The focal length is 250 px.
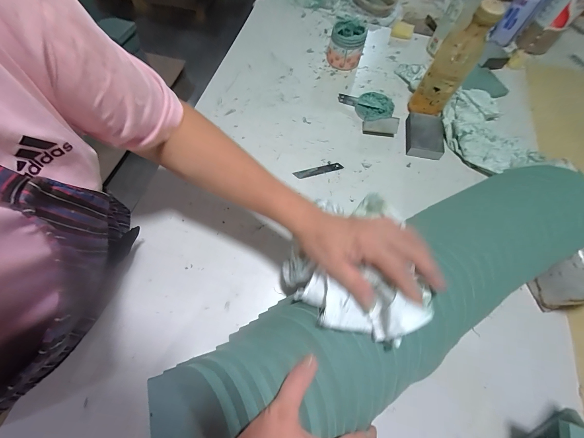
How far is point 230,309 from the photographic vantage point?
0.39 metres

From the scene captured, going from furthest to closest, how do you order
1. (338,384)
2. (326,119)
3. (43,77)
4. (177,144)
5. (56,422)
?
1. (326,119)
2. (56,422)
3. (177,144)
4. (338,384)
5. (43,77)

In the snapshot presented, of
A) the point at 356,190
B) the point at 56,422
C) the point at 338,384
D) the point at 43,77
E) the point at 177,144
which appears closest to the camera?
the point at 43,77

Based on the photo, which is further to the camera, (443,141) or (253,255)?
(443,141)

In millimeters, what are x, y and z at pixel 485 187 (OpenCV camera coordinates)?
(297, -49, 390)

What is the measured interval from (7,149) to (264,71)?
1.915 ft

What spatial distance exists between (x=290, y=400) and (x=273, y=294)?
0.19 metres

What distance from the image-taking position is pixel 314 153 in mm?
521

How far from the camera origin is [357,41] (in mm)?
569

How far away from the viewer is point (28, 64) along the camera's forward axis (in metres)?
0.17

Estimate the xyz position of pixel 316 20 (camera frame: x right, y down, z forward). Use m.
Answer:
(0.068, -0.559, 0.714)

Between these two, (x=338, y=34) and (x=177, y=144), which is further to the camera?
(x=338, y=34)

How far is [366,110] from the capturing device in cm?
56.0

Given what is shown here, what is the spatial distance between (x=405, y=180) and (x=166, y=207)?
45.7cm

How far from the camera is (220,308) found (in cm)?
39.1

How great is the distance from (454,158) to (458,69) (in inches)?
6.46

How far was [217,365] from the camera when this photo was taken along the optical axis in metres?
0.27

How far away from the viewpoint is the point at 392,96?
1.969 ft

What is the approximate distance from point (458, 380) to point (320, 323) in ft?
0.86

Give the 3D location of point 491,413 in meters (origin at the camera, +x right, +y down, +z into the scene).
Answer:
(0.276, 0.269, 0.351)

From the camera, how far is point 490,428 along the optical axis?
342 millimetres

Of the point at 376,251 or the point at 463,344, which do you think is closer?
the point at 376,251

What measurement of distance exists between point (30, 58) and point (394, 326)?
0.34 meters
